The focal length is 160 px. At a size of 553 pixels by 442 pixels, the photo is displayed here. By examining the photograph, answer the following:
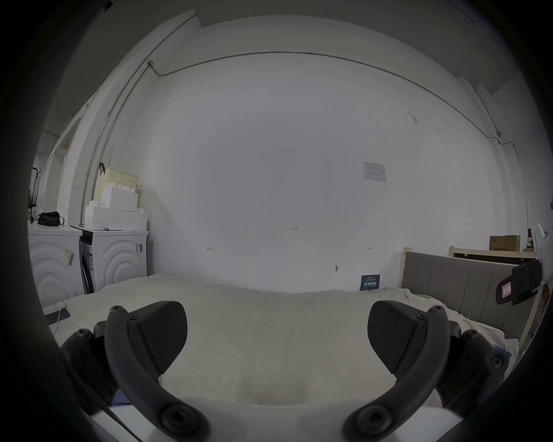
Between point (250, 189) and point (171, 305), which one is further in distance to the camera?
point (250, 189)

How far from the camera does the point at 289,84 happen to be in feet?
4.189

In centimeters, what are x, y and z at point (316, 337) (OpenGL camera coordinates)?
(16.0, -46.9, -53.9)

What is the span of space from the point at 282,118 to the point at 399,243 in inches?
58.44

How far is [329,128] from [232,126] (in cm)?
85.7

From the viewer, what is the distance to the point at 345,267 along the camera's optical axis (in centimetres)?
114.3

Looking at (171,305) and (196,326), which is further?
(196,326)

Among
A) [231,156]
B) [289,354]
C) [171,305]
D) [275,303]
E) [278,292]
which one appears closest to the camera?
[171,305]

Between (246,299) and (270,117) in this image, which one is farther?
(270,117)

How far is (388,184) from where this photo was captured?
1.168 metres

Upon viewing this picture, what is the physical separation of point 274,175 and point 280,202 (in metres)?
0.219

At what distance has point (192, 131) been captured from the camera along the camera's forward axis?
4.237 feet

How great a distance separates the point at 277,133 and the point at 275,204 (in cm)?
61.0

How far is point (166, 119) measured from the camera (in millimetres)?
1331

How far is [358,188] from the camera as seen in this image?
1.181 metres

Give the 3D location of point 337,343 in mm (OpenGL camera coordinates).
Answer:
(234, -472, -487)

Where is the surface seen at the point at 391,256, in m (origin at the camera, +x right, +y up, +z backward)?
(0.950, -0.294, -1.126)

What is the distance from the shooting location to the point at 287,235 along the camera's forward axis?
46.56 inches

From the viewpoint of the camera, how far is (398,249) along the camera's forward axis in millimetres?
1126

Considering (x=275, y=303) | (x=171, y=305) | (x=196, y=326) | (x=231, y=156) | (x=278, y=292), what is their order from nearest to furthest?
(x=171, y=305)
(x=196, y=326)
(x=275, y=303)
(x=278, y=292)
(x=231, y=156)

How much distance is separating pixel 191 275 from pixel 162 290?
40.8 centimetres

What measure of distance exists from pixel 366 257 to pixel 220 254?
1141mm

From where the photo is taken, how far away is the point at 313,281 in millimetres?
1145
